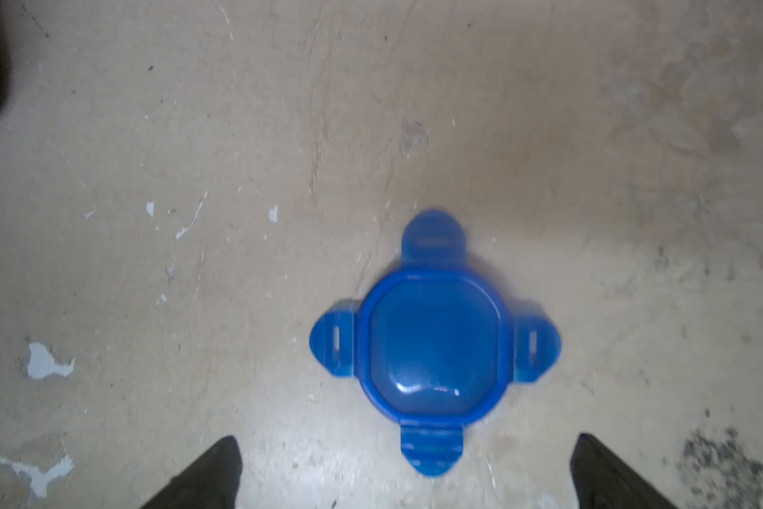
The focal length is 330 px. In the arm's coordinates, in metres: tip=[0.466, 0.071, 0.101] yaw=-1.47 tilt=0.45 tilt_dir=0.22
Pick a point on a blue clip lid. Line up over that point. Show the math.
Blue clip lid: at (433, 345)
Going straight down, the gripper lands at: (414, 364)
Offset right in the picture ≈ 0.011 m
Offset up in the picture ≈ 0.010 m
Picture right, in the arm's axes = (cos(yaw), sin(yaw)) = (cos(-1.47), sin(-1.47)) = (0.101, -0.995)
Picture up, in the arm's axes = (-sin(yaw), cos(yaw)) = (0.995, 0.101)
Move = offset right × picture right + offset up × picture up = 0.011 × (0.101, -0.995) + 0.010 × (0.995, 0.101) = (0.011, -0.010) m
Target = tip + move = (0.466, 0.071) + (0.011, -0.010) = (0.477, 0.061) m
Length of the move = √(0.011² + (-0.010)²) = 0.015 m
Already lined up (within 0.02 m)? 0.015 < 0.02, so yes
